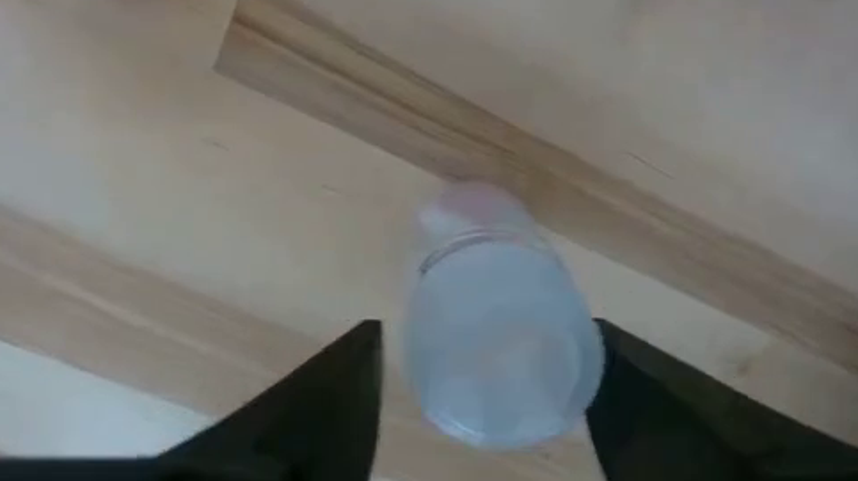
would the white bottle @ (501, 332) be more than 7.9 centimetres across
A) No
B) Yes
A)
